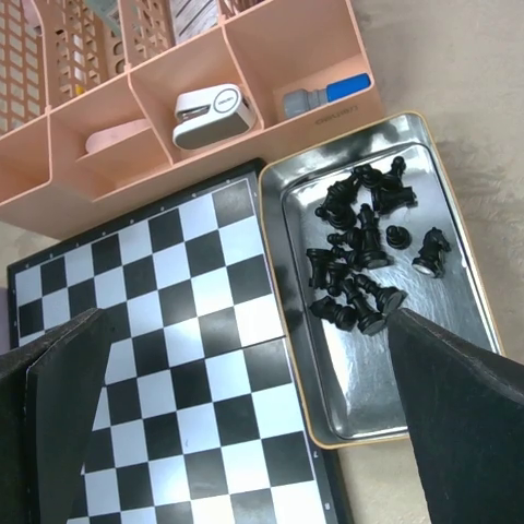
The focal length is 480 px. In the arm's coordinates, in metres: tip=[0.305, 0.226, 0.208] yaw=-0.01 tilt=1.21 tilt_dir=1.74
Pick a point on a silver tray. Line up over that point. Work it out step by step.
Silver tray: pixel (348, 390)
Spot straight below the gripper: (375, 363)
Error right in the picture: about -0.019 m
Error up in the picture: about -0.017 m
Picture right, in the arm's axes = (cos(yaw), sin(yaw)) = (cos(-0.01), sin(-0.01)) = (1.000, -0.010)
Picture up, in the arm's axes = (-sin(yaw), cos(yaw)) = (0.010, 1.000)
Move = error right * picture right + error up * picture up = -0.019 * (1.000, -0.010) + (-0.017) * (0.010, 1.000) = (-0.019, -0.017) m
New position = tip + move = (0.305, 0.226) + (-0.019, -0.017) = (0.286, 0.209) m
Length of the move = sqrt((-0.019)^2 + (-0.017)^2) = 0.025 m
Lined up before the move (within 0.02 m)? 0.025 >= 0.02, so no
